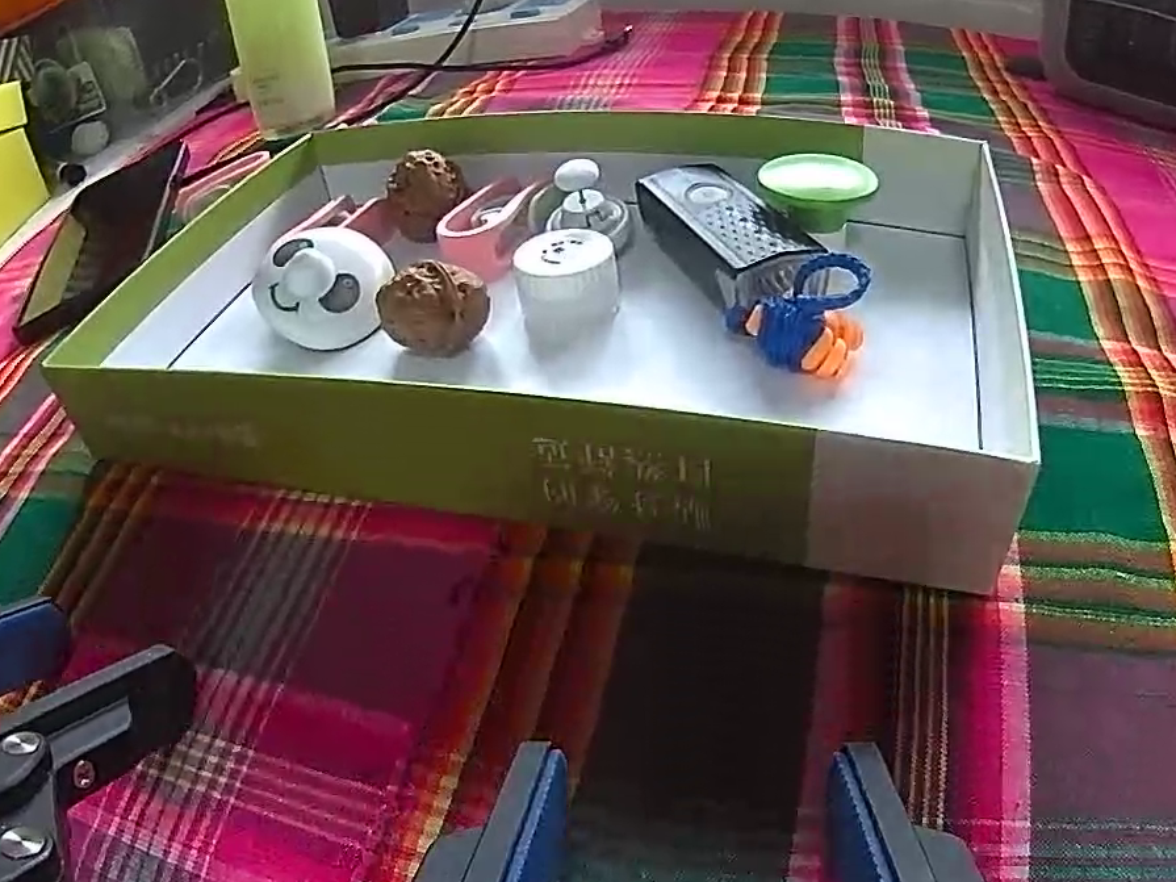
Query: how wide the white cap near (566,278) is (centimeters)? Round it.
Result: around 3cm
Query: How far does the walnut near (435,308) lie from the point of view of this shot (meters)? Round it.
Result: around 0.18m
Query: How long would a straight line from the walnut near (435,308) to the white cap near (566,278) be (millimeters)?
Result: around 34mm
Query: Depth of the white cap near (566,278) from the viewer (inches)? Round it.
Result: around 8in
